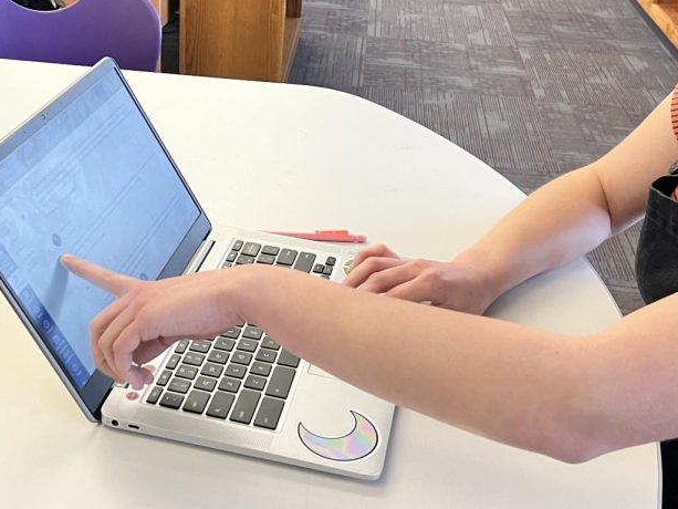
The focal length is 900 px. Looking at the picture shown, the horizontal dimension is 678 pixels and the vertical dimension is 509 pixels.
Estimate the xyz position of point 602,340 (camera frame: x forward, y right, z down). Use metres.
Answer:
(0.64, 0.18, 0.06)

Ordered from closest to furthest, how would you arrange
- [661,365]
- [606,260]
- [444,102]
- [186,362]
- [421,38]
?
[661,365] < [186,362] < [606,260] < [444,102] < [421,38]

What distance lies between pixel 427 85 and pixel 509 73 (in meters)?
0.38

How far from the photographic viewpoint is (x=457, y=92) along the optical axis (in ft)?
10.7

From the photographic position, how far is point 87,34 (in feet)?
5.33

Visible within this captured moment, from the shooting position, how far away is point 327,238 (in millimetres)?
962

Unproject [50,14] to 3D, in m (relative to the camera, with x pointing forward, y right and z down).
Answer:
(1.60, -0.53, -0.44)

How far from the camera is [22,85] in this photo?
1268mm

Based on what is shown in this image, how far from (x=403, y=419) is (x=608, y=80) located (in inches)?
119

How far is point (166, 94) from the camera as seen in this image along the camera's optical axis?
4.20 feet

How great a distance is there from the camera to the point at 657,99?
3.34 metres

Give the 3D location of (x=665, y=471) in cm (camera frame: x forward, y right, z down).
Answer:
(94, 32, 21)

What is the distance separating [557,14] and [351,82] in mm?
1434

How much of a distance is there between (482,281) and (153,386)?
0.34 meters

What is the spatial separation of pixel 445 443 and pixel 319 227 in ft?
1.08

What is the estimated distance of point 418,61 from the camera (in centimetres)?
352

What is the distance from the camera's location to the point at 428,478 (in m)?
0.70

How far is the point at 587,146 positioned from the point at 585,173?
1958 millimetres

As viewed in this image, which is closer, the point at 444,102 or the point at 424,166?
the point at 424,166

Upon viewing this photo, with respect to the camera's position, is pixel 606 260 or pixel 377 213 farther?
pixel 606 260

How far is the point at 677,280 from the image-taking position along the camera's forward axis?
36.4 inches

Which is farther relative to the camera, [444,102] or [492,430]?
[444,102]

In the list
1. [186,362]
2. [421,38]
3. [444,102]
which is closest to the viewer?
[186,362]
